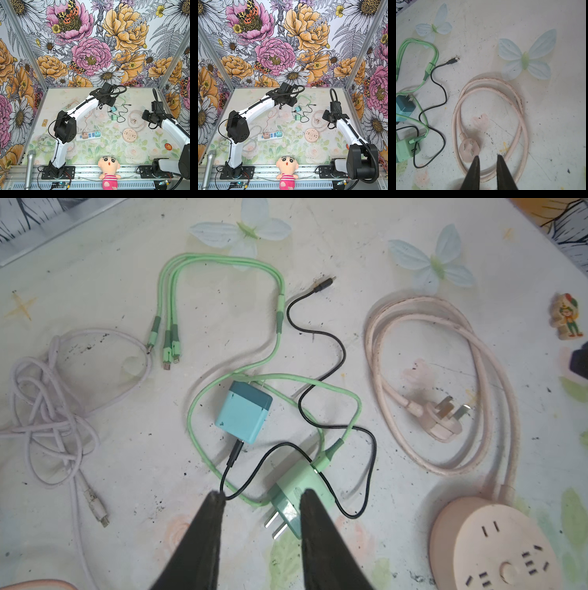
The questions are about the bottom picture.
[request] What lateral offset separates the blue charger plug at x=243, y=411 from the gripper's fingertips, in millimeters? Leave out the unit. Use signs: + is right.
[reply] -15
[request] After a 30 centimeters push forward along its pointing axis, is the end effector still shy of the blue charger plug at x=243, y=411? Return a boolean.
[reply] False
